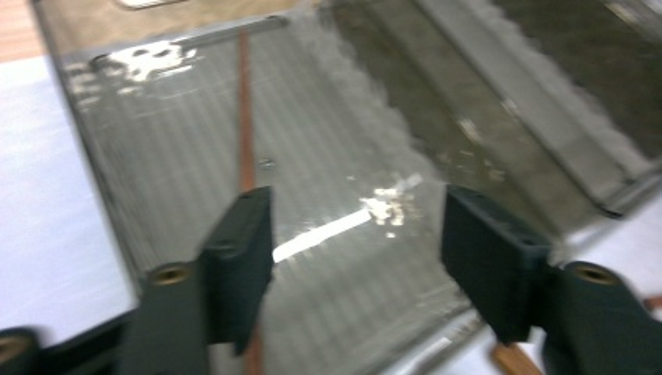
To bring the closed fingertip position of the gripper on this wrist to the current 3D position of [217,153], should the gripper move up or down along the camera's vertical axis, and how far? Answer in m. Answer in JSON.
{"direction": "up", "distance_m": 0.029}

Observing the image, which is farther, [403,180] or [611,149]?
[611,149]

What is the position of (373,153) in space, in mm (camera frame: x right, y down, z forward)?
(30, -23, 233)

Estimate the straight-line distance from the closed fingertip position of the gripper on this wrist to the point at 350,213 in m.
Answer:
0.098

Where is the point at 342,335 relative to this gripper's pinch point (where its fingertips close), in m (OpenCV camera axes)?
(-0.003, 0.070, 0.065)

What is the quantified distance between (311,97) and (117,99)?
0.129 meters

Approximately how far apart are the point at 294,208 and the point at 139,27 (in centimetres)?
17.6

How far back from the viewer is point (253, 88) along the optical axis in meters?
0.243

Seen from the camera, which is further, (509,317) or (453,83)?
(453,83)

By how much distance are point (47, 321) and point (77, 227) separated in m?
0.047

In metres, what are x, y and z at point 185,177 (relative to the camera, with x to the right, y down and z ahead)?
(-0.088, -0.006, 0.204)

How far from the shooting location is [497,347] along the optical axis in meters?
0.184

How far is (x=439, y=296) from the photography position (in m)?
0.198

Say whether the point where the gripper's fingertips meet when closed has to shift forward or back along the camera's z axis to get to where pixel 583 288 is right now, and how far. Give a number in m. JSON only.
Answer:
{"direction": "back", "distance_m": 0.051}

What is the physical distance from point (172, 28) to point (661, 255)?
392mm

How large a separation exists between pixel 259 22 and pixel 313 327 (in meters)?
0.234

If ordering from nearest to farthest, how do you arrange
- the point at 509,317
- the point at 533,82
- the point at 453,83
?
1. the point at 509,317
2. the point at 453,83
3. the point at 533,82

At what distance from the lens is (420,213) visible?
0.219m

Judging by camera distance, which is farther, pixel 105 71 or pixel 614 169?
pixel 614 169

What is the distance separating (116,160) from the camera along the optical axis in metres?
0.197

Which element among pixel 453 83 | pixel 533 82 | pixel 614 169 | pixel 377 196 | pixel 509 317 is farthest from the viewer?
pixel 533 82

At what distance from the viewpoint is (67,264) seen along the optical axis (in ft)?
0.563

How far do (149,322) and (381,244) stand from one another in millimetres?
164

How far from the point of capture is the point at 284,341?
0.172 m

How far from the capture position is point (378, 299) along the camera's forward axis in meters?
0.190

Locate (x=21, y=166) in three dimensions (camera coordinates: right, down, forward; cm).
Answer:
(-17.6, -1.2, 19.1)

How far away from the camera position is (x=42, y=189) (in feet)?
0.613
